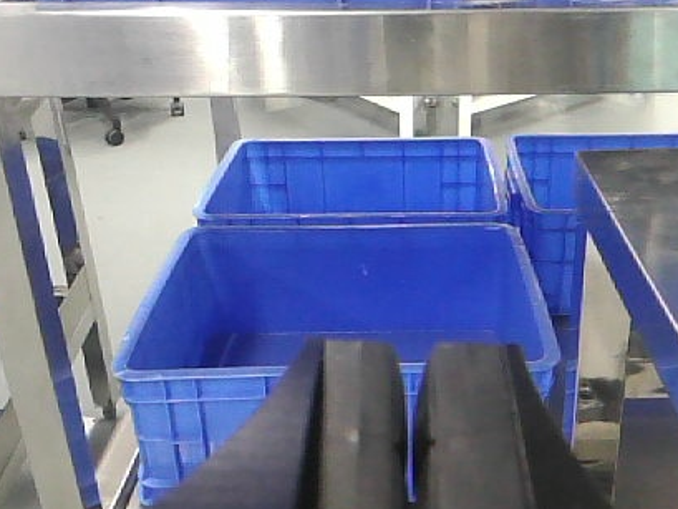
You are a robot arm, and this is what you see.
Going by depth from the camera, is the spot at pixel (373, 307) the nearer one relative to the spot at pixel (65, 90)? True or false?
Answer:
False
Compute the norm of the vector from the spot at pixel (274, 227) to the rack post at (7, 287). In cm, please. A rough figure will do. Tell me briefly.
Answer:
Estimated: 41cm.
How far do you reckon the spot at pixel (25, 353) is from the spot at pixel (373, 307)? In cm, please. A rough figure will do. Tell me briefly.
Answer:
Close to 49cm.
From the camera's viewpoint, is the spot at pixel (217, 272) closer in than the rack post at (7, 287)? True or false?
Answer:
False
